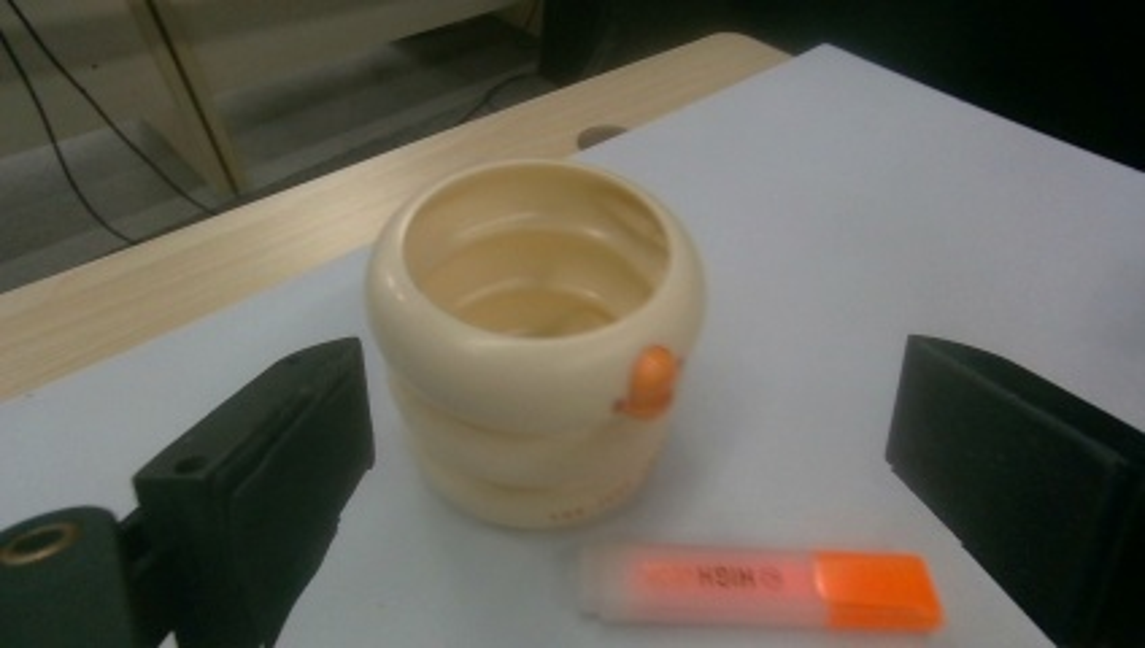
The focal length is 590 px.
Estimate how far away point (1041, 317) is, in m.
0.30
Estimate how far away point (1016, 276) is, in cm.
32.6
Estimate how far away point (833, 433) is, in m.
0.25
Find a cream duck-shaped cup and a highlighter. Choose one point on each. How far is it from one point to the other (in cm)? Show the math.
Cream duck-shaped cup: pixel (536, 276), depth: about 22.2 cm
Highlighter: pixel (649, 584), depth: about 19.1 cm
Offset in the image plane: about 11.0 cm
Depth offset = 22.2 - 19.1 = 3.1 cm
Total distance = sqrt(offset in the image plane^2 + depth offset^2) = sqrt(11.0^2 + 3.1^2) = 11.4 cm
